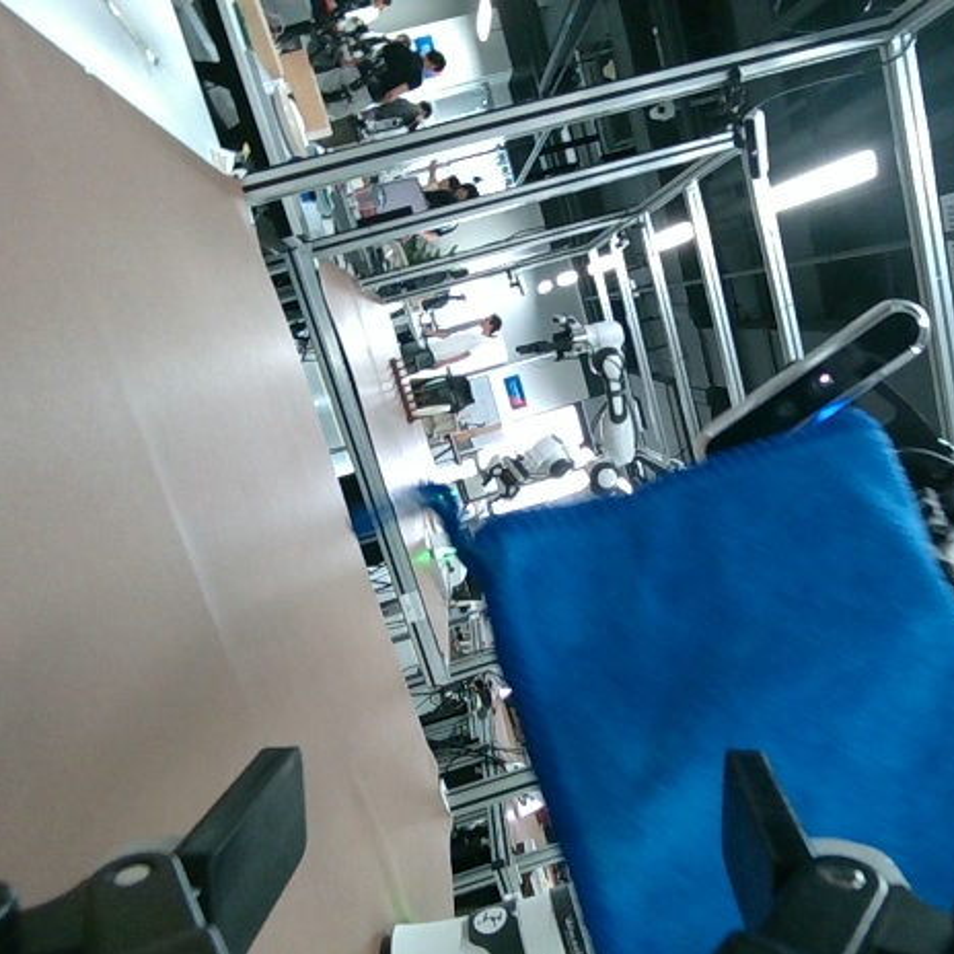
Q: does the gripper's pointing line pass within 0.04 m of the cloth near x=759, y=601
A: no
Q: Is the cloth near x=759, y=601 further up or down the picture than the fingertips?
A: up
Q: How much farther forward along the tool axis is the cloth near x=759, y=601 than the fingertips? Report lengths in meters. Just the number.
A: 0.045
